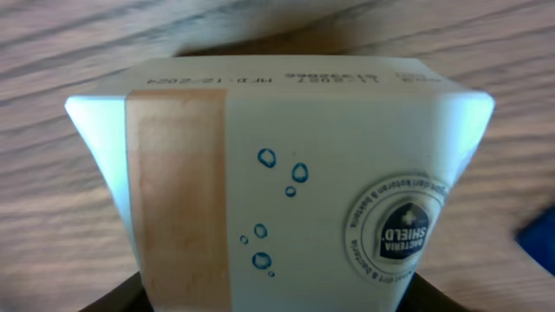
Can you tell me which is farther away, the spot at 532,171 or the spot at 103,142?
That would be the spot at 532,171.

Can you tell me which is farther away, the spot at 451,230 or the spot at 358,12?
That would be the spot at 451,230.

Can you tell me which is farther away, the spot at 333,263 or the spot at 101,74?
That would be the spot at 101,74.

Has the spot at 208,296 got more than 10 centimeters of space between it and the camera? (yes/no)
no

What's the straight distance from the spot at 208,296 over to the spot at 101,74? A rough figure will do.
About 8 centimeters apart.

